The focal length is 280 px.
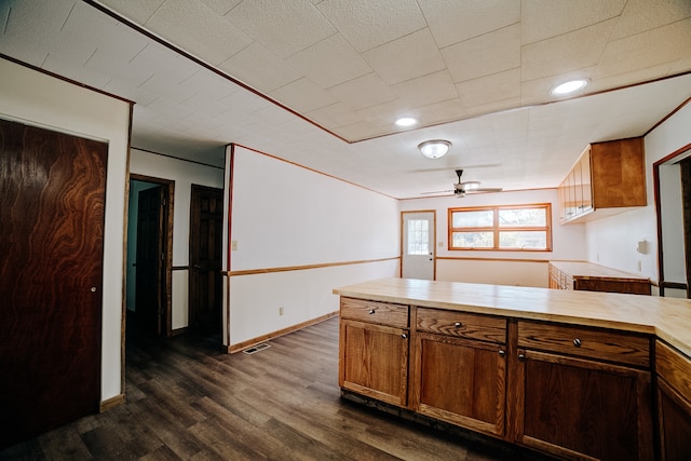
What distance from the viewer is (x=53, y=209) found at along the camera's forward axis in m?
2.02

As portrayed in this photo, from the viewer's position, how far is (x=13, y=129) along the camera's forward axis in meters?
1.86

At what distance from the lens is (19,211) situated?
1.88 meters

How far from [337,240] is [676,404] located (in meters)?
4.34

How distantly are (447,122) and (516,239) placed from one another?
487cm

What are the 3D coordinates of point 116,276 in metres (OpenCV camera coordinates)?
(-1.87, 0.38, 2.29)

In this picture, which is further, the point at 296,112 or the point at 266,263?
the point at 266,263

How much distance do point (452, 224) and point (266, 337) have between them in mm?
5265

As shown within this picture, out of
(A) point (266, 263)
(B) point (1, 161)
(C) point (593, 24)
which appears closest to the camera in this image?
(C) point (593, 24)

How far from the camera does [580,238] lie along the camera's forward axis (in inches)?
228

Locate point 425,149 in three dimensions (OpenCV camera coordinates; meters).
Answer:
(0.92, -0.93, 3.22)

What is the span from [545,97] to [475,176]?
286 cm

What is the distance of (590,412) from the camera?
1539 mm

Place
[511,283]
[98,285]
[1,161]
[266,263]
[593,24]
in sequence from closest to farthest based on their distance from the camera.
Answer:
[593,24], [1,161], [98,285], [266,263], [511,283]

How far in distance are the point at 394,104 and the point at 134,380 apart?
349 cm

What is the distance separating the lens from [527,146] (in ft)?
11.1

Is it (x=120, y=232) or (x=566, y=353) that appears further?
(x=120, y=232)

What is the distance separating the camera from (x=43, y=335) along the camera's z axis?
6.45 feet

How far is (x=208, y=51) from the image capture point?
1.70 metres

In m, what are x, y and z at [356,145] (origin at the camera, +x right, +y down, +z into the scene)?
(0.14, -1.04, 3.42)

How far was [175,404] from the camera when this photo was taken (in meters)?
2.31

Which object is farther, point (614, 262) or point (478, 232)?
point (478, 232)

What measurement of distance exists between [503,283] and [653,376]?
5355 mm
